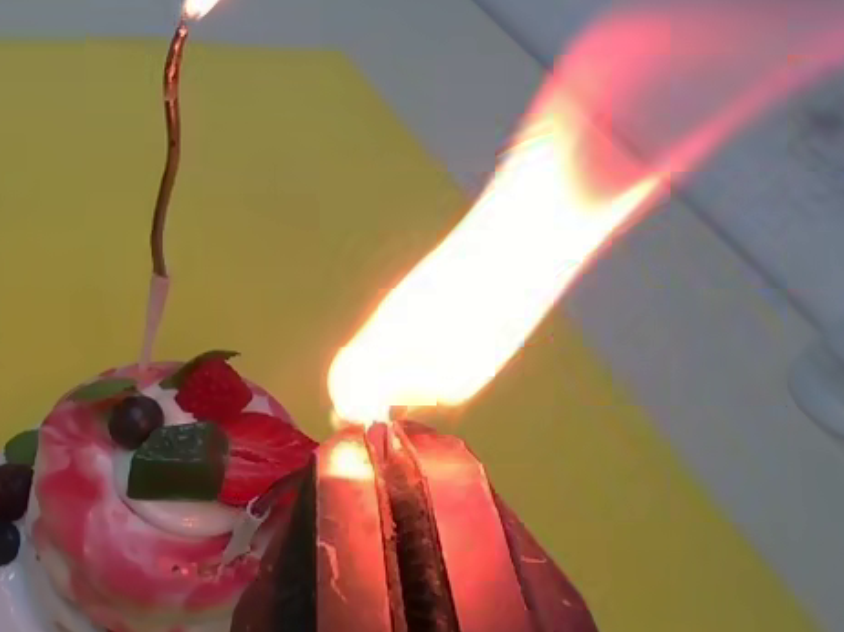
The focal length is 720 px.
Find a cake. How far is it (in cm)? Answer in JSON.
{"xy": [167, 466], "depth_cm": 19.3}
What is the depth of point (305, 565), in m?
0.068
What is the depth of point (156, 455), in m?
0.193
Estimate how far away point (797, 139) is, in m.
0.582
